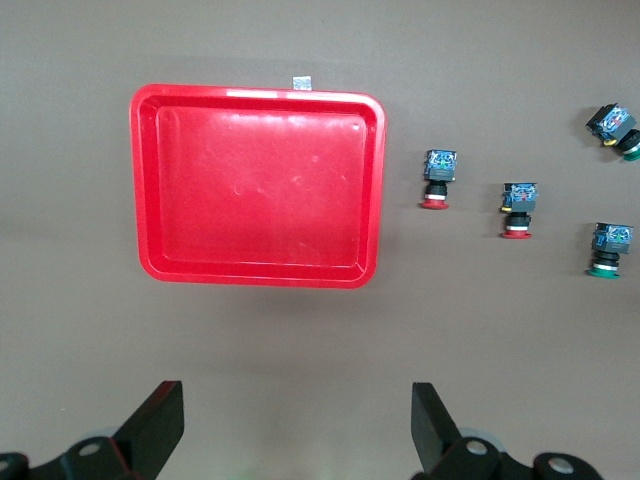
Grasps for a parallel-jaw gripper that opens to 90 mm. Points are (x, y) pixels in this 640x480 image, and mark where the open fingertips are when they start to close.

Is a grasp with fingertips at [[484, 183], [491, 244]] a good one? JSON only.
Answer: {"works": false, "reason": "misses"}

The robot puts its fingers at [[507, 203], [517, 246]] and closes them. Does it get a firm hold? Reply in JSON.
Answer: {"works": false, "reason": "finger_hits_object"}

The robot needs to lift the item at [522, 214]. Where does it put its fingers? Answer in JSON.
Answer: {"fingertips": [[491, 215], [537, 204]]}

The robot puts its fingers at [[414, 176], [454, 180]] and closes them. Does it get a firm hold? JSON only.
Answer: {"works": true}

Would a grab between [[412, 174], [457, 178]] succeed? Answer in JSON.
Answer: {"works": true}

